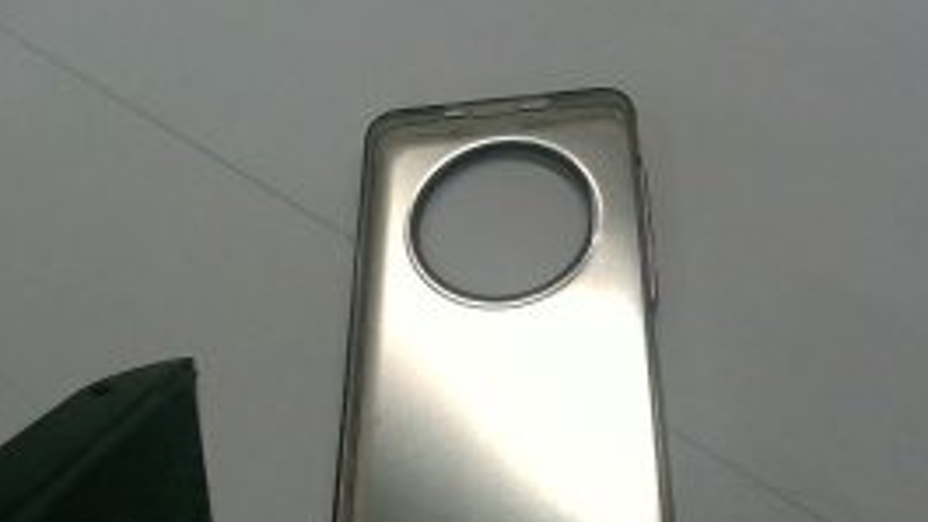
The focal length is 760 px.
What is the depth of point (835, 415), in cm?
18.4
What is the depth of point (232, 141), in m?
0.25
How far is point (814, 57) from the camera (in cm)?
23.2
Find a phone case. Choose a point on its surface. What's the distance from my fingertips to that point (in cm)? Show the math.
Where the fingertips would meet: at (573, 390), depth ~ 11.2 cm
Phone case: at (509, 436), depth ~ 19.4 cm
Ahead = object depth - fingertip depth = 19.4 - 11.2 = 8.2 cm
Right of the fingertips ~ -1.0 cm
Down from the fingertips ~ 1.6 cm
Total distance = sqrt(ahead**2 + right**2 + down**2) = sqrt(8.2**2 + (-1.0)**2 + 1.6**2) = 8.4 cm
